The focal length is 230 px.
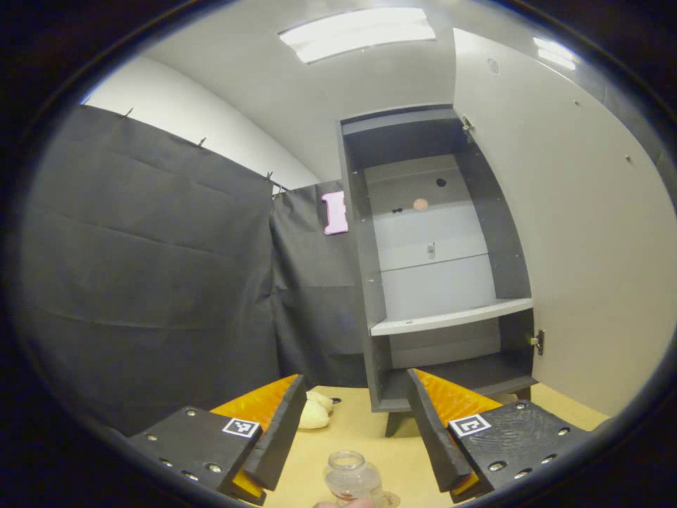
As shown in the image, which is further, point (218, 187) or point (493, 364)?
point (218, 187)

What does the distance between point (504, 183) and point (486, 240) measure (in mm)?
265

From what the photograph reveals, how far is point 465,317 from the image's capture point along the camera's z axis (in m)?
0.339

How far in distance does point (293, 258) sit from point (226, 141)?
113.4 cm

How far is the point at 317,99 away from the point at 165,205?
1.618 metres

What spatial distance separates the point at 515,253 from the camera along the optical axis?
0.382 meters

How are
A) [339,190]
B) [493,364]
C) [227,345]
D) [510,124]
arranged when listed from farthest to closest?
[339,190] → [227,345] → [493,364] → [510,124]

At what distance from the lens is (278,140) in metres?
2.052

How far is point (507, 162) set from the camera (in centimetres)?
31.8

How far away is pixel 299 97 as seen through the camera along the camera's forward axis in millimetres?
1498

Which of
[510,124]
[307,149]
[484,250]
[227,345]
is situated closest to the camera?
[510,124]

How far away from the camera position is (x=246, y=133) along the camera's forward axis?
1584 millimetres

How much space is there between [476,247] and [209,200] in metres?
1.167

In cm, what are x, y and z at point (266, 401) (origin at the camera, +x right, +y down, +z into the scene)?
(-4.3, 9.6, 10.0)

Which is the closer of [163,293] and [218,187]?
[163,293]

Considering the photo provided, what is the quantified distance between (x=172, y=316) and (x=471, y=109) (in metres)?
1.194

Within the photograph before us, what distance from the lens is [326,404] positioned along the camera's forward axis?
1.803ft

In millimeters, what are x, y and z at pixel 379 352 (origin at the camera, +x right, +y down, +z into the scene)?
(85, 234, 427)

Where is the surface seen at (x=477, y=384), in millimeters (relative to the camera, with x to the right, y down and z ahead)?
(290, 313, 331)

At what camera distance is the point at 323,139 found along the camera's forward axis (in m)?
2.106

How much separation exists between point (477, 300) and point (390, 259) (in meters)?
0.307

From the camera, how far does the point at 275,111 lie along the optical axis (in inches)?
64.00

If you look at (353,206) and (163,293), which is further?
(163,293)
